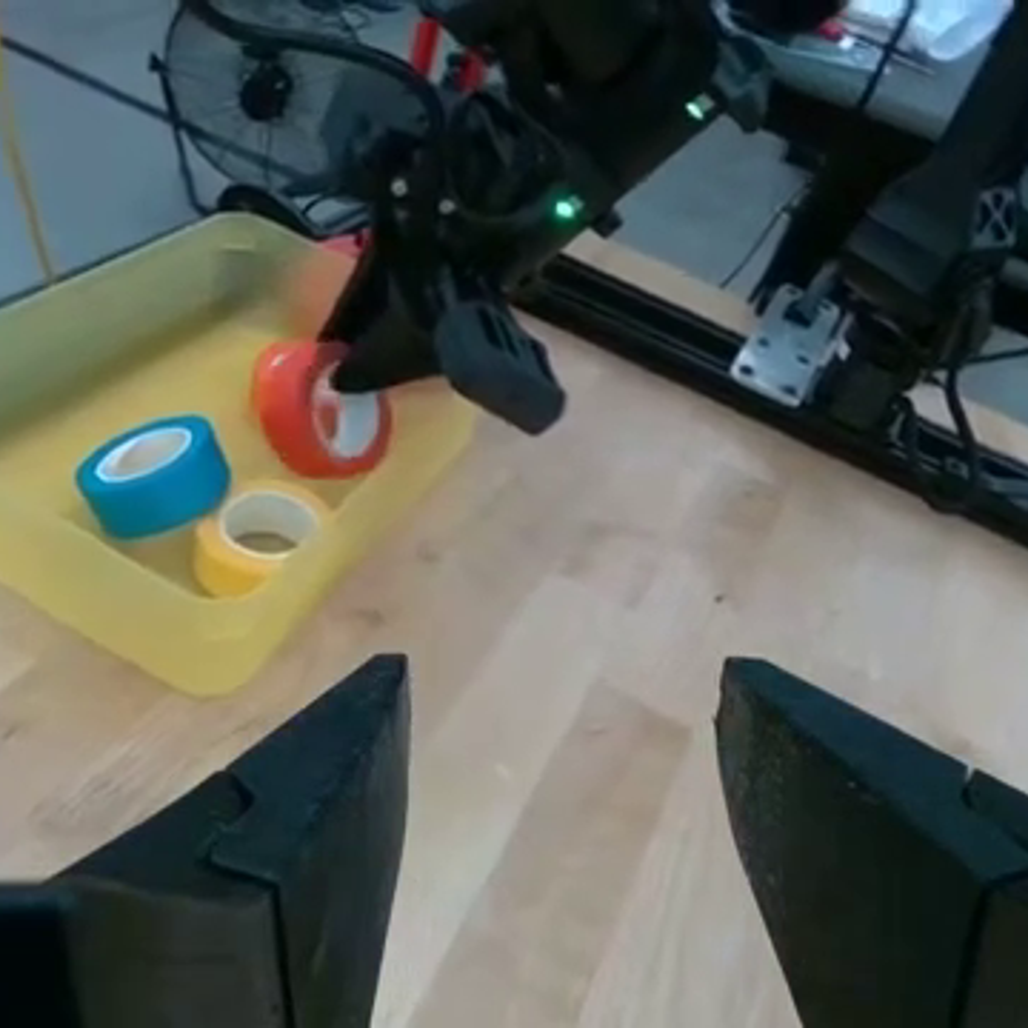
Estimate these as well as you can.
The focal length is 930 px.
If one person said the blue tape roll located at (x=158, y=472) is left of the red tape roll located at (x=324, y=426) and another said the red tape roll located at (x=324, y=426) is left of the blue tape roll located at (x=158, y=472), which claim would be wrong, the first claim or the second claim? the second claim
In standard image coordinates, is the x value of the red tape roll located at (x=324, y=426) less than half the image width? yes
